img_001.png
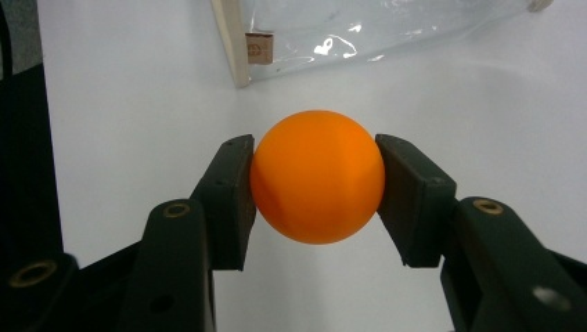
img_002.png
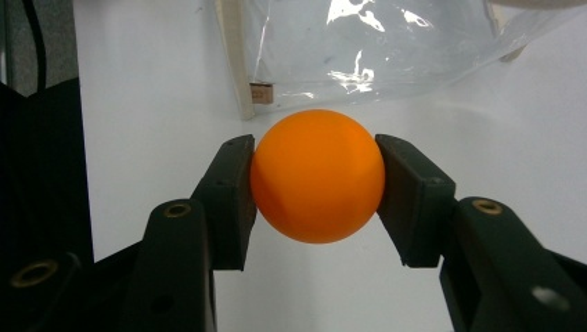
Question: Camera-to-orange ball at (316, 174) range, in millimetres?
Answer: 87 millimetres

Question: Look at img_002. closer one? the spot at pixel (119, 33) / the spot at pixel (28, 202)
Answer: the spot at pixel (119, 33)

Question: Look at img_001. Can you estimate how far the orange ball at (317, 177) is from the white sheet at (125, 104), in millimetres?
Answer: 224 millimetres

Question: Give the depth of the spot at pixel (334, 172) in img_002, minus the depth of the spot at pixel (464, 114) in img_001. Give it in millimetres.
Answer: -145 millimetres

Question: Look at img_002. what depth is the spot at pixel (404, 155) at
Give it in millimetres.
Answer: 90 millimetres

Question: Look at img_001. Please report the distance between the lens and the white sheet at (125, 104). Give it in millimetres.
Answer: 248 millimetres

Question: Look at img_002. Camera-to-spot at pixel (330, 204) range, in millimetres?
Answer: 87 millimetres

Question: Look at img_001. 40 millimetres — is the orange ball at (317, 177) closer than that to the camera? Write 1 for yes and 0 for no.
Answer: 0

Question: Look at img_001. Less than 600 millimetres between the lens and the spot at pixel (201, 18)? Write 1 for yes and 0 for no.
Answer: 1

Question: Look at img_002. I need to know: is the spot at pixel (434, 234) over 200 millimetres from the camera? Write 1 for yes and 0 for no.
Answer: 0

